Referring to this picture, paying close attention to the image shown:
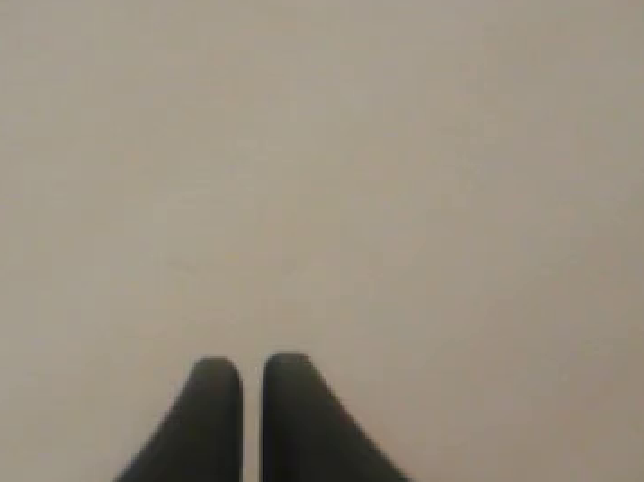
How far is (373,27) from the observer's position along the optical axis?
0.786ft

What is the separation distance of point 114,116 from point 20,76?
3.4cm

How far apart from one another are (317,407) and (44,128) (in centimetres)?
18.5

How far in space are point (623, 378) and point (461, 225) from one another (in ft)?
0.172

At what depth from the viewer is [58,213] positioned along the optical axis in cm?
25.4

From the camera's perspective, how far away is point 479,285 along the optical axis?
8.99 inches

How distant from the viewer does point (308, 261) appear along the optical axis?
23.8 cm

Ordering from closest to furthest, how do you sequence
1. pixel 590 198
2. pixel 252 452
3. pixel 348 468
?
pixel 348 468, pixel 252 452, pixel 590 198

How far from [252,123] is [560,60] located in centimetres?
8.1

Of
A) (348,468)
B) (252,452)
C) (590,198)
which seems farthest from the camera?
(590,198)

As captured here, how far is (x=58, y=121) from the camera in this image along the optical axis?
0.257m

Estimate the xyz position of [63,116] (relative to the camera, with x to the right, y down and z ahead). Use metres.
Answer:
(-0.076, -0.037, 0.257)

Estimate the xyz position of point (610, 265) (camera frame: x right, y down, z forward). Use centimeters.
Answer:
(6.9, 0.6, 22.2)

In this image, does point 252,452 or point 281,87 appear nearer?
point 252,452

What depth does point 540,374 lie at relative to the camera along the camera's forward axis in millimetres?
224

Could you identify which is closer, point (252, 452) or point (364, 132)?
point (252, 452)

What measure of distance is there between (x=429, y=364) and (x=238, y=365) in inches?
4.94

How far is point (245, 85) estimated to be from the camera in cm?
24.6

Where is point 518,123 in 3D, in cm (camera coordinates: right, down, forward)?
(5.0, -3.0, 22.9)

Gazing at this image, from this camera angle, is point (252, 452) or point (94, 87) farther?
point (94, 87)

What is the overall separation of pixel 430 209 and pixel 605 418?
2.57 inches

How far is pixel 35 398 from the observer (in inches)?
9.90

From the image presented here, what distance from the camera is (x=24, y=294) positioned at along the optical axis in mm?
254
